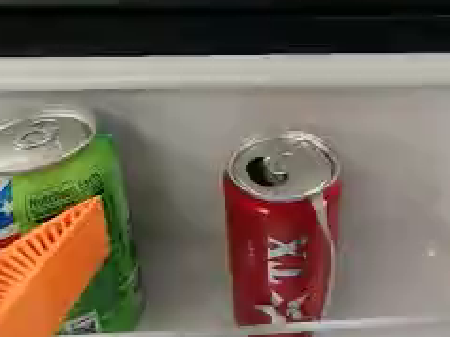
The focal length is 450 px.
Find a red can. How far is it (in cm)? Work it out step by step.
Location: (280, 178)
Endpoints: (278, 136), (292, 321)
Apparent size = √((292 − 278)² + (321 − 136)²) = 186 px
Physical size ≈ 8.9 cm
Depth = focal length × physical size ÷ apparent size = 450 × 8.9 ÷ 186 = 21.5 cm
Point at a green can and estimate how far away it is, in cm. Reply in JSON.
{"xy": [29, 169], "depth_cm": 17.4}
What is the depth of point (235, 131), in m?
0.235
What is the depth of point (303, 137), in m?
0.230
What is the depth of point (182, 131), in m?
0.233
